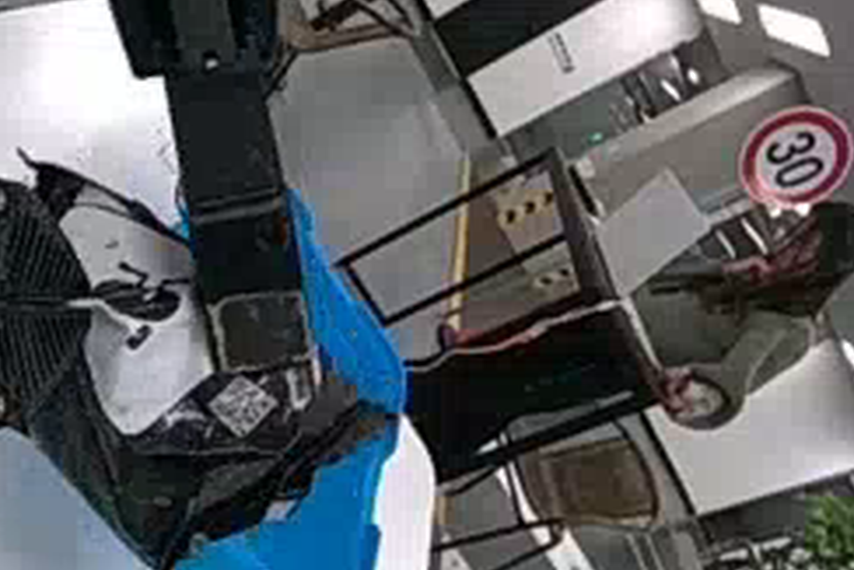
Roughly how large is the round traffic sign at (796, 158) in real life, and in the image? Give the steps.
Real size ≈ 41.0 cm
Endpoints: (796, 110), (796, 204)
Size in the image = 204 - 110 = 94 px
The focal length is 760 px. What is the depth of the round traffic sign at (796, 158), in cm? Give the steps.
Depth = focal length × real size / size in the image = 760 × 41.0 / 94 = 331.5 cm
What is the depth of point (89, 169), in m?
0.53
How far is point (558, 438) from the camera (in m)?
1.83
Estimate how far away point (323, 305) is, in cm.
63.4
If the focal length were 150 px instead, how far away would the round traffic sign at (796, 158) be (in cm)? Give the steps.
Depth = focal length × real size / size in the image = 150 × 41.0 / 94 = 65.4 cm
